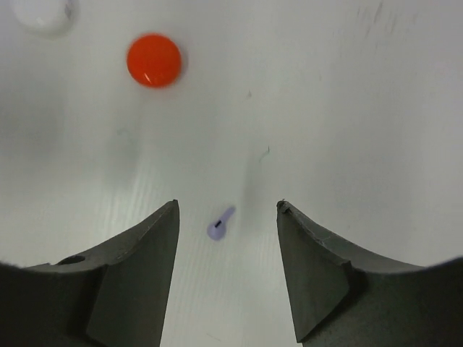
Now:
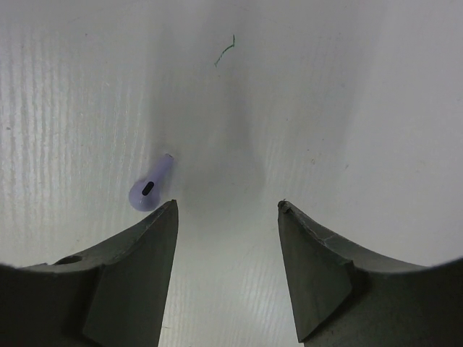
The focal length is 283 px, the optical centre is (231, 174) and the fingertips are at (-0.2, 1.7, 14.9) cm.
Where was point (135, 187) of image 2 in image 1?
[211, 225]
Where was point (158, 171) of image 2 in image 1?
[225, 215]
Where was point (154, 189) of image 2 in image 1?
[221, 224]
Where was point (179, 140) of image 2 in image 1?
[239, 199]
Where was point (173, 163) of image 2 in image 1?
[236, 211]
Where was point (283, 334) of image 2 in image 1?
out of view
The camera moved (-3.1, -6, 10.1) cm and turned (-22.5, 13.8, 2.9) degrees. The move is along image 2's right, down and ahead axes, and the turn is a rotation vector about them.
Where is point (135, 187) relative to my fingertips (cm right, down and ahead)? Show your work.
Same point in image 1: (211, 225)
Lens distortion: small
Without the rotation = (211, 225) rotated by (22.5, -13.8, -2.9) degrees = (139, 114)
Disparity in y = 114 − 187 = -73 px
Pixels from centre = 114 − 174 = -60 px
Depth = (focal length × move down − pixels from centre × move ahead) ÷ disparity = (283 × (-6) − (-60) × 10.1) ÷ (-73) = (-1698 − (-606)) ÷ (-73) = -1092 ÷ (-73) = 15.0 cm
Right of the camera = (x − centre x) × depth ÷ focal length = (135 − 231) × 15.0 ÷ 283 = -5.1 cm
Down from the camera = (y − centre y) × depth ÷ focal length = (187 − 174) × 15.0 ÷ 283 = 0.7 cm
From the fingertips = (right, down, depth) − fingertips = (-5.1, 0.7, 15.0) − (-0.2, 1.7, 14.9) = (-4.9, -1.0, 0.1) cm
Between the fingers? maybe
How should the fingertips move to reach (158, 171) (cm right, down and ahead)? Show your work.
Same point in image 1: (225, 215)
Lens distortion: small
Without the rotation = (225, 215) rotated by (22.5, -13.8, -2.9) degrees = (153, 103)
Disparity in y = 103 − 171 = -68 px
Pixels from centre = 103 − 174 = -71 px
Depth = (focal length × move down − pixels from centre × move ahead) ÷ disparity = (283 × (-6) − (-71) × 10.1) ÷ (-68) = (-1698 − (-717.1)) ÷ (-68) = -980.9 ÷ (-68) = 14.4 cm
Right of the camera = (x − centre x) × depth ÷ focal length = (158 − 231) × 14.4 ÷ 283 = -3.7 cm
Down from the camera = (y − centre y) × depth ÷ focal length = (171 − 174) × 14.4 ÷ 283 = -0.2 cm
From the fingertips = (right, down, depth) − fingertips = (-3.7, -0.2, 14.4) − (-0.2, 1.7, 14.9) = (-3.5, -1.9, -0.5) cm
Between the fingers? maybe
